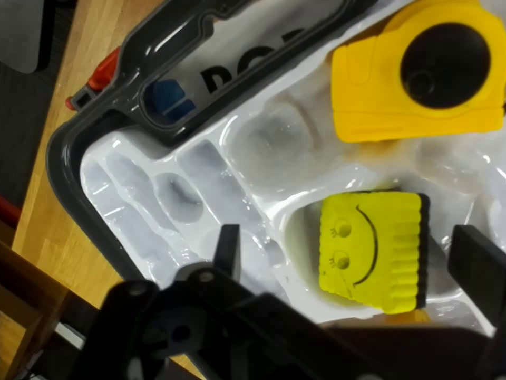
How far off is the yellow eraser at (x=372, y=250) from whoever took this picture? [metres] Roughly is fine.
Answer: It's about 0.16 metres away.
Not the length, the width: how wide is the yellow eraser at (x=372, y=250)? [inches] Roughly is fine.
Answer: I'd say 2 inches.
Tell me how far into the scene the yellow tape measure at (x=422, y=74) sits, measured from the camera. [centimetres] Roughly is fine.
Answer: The camera is 13 centimetres from the yellow tape measure at (x=422, y=74).
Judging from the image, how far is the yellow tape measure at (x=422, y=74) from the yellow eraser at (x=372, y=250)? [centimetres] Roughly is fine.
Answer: ~7 centimetres
